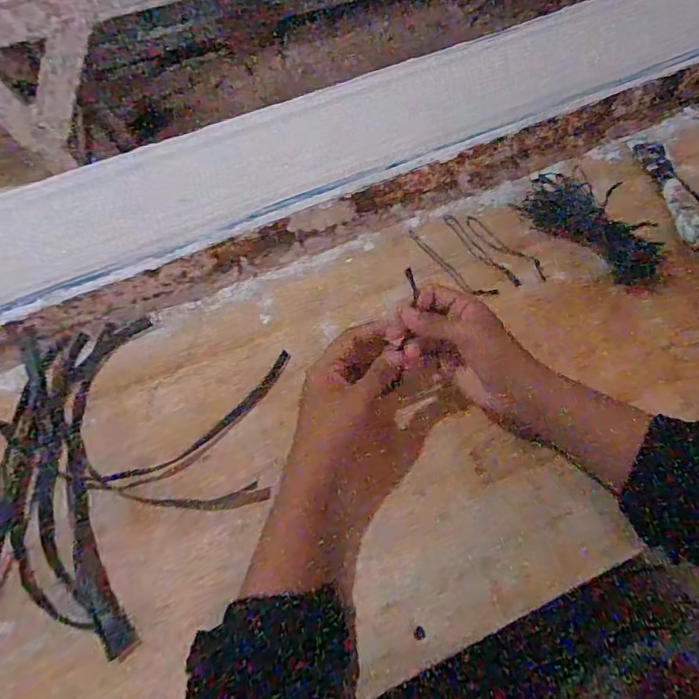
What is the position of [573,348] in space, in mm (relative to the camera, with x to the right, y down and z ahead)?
(211, -3, 442)

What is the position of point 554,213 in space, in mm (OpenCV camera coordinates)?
(217, -143, 475)

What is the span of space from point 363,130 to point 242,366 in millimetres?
308

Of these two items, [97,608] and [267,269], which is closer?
[97,608]

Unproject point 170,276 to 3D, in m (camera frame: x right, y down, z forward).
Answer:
(-0.183, -0.084, 0.549)

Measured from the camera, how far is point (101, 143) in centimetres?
143.4

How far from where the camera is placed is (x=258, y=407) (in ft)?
1.581

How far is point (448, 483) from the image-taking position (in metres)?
0.413

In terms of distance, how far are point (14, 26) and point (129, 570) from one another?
4.073ft

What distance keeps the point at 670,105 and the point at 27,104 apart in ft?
4.696

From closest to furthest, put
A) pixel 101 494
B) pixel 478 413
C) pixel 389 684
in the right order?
pixel 389 684
pixel 478 413
pixel 101 494

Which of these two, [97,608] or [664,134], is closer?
[97,608]

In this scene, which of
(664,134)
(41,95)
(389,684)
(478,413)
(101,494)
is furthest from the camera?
(41,95)

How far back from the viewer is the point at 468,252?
0.501 meters

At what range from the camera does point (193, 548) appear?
433mm

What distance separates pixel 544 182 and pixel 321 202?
0.785ft

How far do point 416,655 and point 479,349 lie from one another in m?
0.209

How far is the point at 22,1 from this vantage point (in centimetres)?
106.1

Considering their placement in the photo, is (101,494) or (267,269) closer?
(101,494)

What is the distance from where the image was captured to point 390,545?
1.321ft

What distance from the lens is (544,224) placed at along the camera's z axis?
485mm

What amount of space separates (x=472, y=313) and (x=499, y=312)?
0.100 metres

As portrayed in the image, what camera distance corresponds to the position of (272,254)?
550 mm
